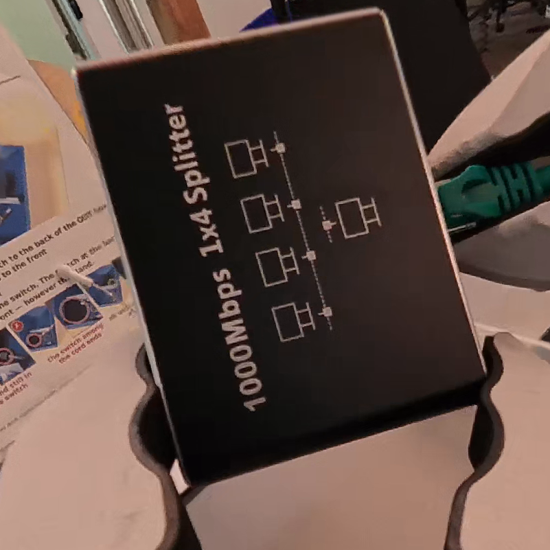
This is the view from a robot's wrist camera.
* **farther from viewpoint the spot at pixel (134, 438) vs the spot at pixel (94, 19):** spot at pixel (94, 19)
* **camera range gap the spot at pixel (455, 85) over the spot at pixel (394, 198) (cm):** 106.8
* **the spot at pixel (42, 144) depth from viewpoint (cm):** 43.9
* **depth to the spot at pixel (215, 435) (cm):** 10.0
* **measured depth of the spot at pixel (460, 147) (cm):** 12.7
